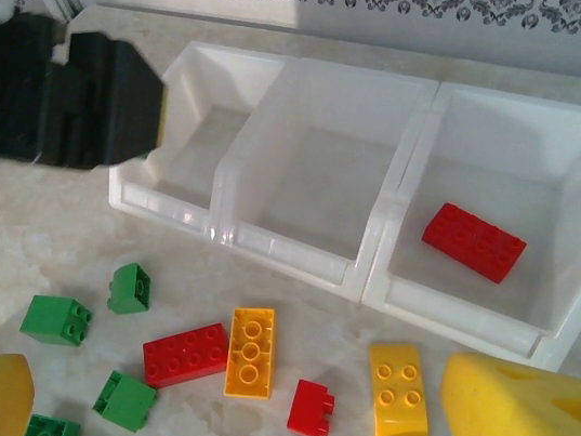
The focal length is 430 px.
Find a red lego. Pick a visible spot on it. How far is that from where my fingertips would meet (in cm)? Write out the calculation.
Where the fingertips would meet: pixel (237, 375), depth: about 9.3 cm
Red lego: pixel (462, 236), depth: about 32.0 cm
Forward = object depth - fingertip depth = 32.0 - 9.3 = 22.7 cm
Right of the fingertips: about 17.2 cm
Down from the fingertips: about -1.9 cm
Straight-line distance = sqrt(forward^2 + right^2 + down^2) = sqrt(22.7^2 + 17.2^2 + (-1.9)^2) = 28.5 cm
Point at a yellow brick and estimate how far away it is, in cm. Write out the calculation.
Location: (250, 356)
Opposite edges: (247, 396), (254, 308)
Span in pixels = sqrt((254 - 247)^2 + (396 - 308)^2) = 88 px
Actual span: about 6.3 cm
Depth = focal length * actual span / span in pixels = 430 * 6.3 / 88 = 30.8 cm
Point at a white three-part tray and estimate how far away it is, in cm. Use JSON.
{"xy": [315, 167], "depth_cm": 41.0}
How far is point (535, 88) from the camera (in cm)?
41.5
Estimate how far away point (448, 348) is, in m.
0.302
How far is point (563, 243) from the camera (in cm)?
29.9
